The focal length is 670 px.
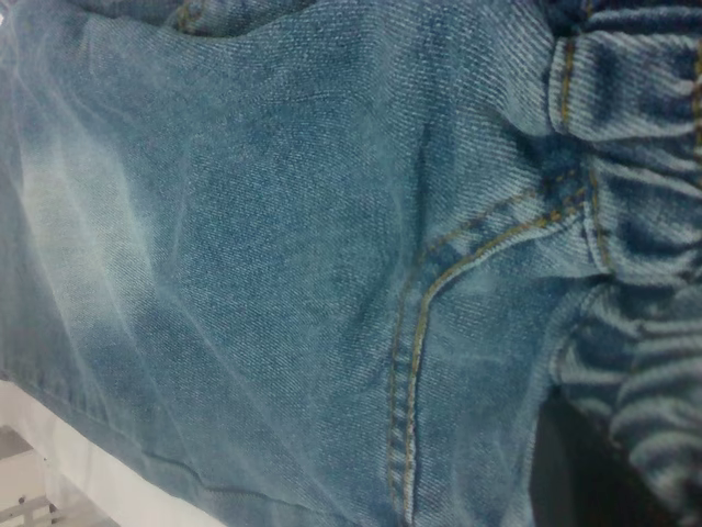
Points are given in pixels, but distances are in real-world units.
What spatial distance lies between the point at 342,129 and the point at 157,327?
134 millimetres

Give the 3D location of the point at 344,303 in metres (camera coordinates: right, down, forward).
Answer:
(0.000, 0.009, 0.180)

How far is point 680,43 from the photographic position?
0.353 ft

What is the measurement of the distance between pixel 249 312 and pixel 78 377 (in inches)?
6.94

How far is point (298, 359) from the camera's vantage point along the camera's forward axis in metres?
0.196

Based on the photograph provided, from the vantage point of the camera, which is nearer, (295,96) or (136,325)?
(295,96)

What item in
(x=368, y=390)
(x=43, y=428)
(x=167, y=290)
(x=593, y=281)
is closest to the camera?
(x=593, y=281)

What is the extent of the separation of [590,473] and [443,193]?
7.1 centimetres

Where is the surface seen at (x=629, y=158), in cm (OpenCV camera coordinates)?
(5.0, -2.0, 12.0)

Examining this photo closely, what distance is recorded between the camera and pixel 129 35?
0.765 ft

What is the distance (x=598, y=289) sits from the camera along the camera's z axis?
0.423 ft

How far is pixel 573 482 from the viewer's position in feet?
0.310

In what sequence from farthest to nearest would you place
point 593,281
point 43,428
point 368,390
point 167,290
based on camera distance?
point 43,428, point 167,290, point 368,390, point 593,281

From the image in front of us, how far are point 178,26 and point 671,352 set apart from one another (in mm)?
174

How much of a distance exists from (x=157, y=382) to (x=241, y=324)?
82 millimetres

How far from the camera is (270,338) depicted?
0.671 feet

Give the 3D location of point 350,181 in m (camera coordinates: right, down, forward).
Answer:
(0.001, -0.023, 0.174)

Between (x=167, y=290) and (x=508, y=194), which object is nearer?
(x=508, y=194)

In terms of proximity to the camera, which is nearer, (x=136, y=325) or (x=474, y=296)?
(x=474, y=296)

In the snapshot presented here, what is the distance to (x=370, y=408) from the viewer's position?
0.588 ft

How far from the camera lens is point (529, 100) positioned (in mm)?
128

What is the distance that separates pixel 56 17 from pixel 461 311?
224 millimetres

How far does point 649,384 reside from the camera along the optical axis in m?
0.120
